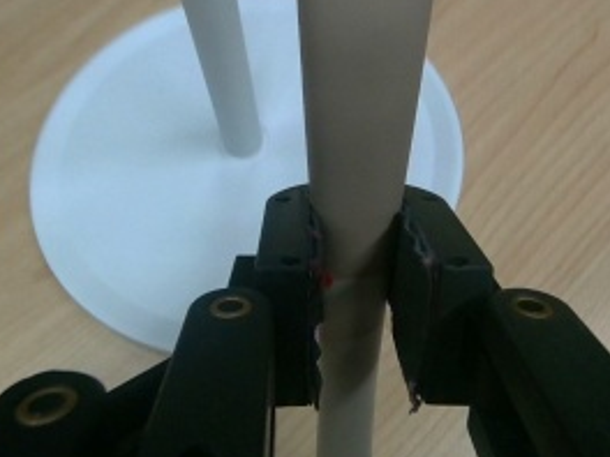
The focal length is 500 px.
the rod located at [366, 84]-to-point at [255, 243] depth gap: 153 mm
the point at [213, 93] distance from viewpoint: 207 mm
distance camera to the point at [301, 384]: 82 mm
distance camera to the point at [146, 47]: 277 mm
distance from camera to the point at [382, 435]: 198 mm
